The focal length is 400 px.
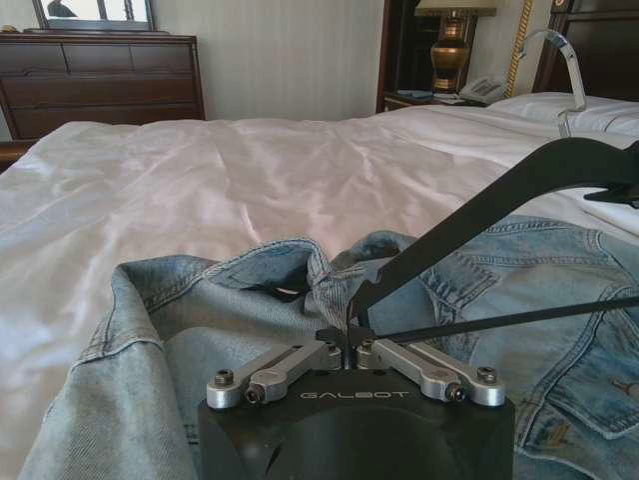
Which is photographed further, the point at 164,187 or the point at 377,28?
the point at 377,28

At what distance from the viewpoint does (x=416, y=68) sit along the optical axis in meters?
3.420

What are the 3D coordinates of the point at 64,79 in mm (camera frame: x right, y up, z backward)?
(-1548, 997, -2354)

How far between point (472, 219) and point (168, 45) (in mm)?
2729

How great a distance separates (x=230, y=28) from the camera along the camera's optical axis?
117.37 inches

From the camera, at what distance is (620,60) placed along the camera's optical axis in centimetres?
160.0

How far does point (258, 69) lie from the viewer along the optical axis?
3.179 m

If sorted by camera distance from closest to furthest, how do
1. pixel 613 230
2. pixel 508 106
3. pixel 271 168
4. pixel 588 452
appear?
1. pixel 588 452
2. pixel 613 230
3. pixel 271 168
4. pixel 508 106

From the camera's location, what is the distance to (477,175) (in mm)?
843

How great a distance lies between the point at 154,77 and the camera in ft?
8.249

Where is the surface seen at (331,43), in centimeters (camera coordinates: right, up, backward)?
(9.3, 168.9, -328.8)

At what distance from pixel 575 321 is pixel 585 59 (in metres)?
1.852

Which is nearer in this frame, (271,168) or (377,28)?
(271,168)

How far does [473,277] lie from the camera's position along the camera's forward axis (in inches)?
16.42

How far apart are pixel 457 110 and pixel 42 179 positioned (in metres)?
1.200

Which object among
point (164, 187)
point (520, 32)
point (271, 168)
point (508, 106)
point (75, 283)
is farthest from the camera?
point (520, 32)

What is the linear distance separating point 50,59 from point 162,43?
2.094ft

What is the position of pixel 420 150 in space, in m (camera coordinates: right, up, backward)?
(0.278, 0.262, -1.093)

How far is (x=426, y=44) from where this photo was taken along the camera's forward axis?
131.72 inches

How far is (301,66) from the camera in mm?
3284

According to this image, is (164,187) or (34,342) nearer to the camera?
(34,342)

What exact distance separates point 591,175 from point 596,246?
0.107 m

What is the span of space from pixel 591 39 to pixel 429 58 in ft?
6.071
